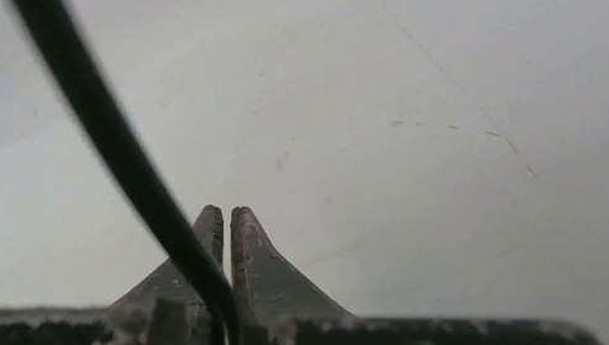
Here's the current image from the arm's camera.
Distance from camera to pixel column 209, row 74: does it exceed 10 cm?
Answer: Yes.
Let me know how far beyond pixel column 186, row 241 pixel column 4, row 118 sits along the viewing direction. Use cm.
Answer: 22.6
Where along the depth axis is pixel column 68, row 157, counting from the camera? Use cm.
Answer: 28.2
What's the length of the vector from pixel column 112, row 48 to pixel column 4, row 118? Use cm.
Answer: 7.8
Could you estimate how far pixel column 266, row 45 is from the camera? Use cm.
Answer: 31.9
